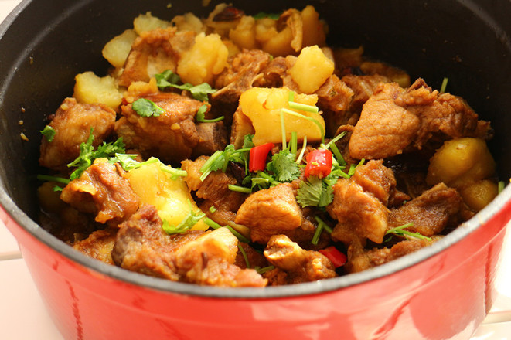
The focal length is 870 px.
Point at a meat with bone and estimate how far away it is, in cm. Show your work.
Position in the image: (180, 253)
Edge pixels: (117, 236), (265, 280)
Apparent size = sqrt((265 - 117)^2 + (280 - 236)^2) = 154 px
Physical size: about 6.2 cm
Depth = focal length * physical size / apparent size = 870 * 6.2 / 154 = 35.0 cm
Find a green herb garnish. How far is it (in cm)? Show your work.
Position in the image: (188, 86)
Edge pixels: (155, 76), (213, 93)
Apparent size = sqrt((213 - 155)^2 + (93 - 76)^2) = 60 px
Physical size: about 3.1 cm
Depth = focal length * physical size / apparent size = 870 * 3.1 / 60 = 45.0 cm
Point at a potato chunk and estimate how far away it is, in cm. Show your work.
Position in the image: (271, 113)
Edge pixels: (240, 103), (324, 128)
Apparent size = sqrt((324 - 240)^2 + (128 - 103)^2) = 88 px
Physical size: about 4.1 cm
Depth = focal length * physical size / apparent size = 870 * 4.1 / 88 = 40.5 cm
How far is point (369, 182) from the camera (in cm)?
38.2
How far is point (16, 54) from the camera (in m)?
0.415
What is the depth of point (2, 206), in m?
0.334
